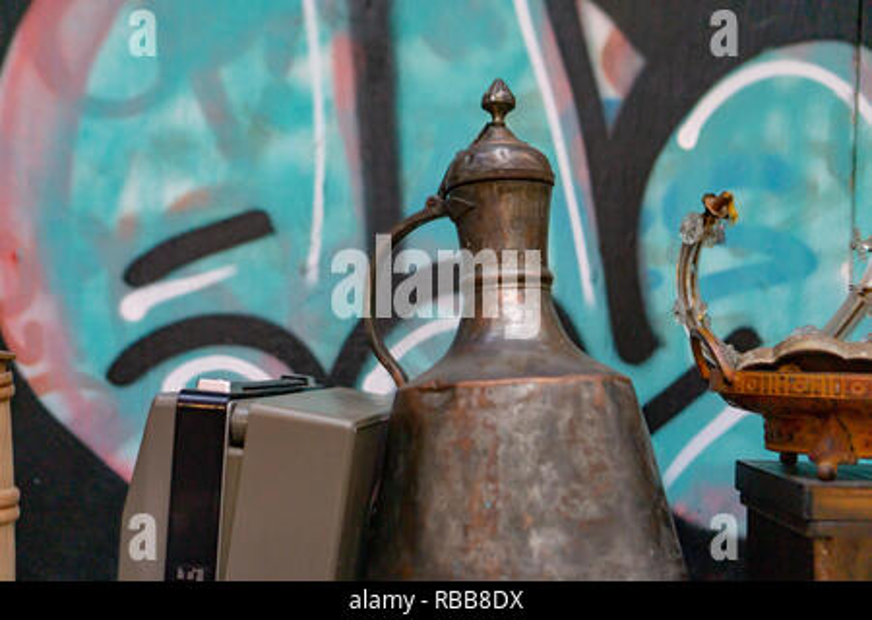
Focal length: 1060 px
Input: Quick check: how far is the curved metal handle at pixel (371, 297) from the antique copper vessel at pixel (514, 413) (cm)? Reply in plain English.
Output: Around 21.3 cm.
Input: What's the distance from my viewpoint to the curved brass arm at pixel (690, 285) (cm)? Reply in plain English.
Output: It's about 103.0 cm away.
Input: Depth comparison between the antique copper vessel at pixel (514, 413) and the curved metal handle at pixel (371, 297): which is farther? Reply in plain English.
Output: It's the curved metal handle.
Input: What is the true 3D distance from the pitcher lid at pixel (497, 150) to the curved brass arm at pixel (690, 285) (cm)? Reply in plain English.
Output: approx 23.4 cm
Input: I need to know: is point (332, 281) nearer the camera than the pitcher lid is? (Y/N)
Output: N
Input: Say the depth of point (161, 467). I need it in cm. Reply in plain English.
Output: I'd estimate 90.6 cm.
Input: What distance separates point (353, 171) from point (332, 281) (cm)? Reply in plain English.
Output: 13.5 cm or so.
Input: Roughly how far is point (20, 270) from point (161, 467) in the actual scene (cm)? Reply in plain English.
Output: My estimate is 48.4 cm.
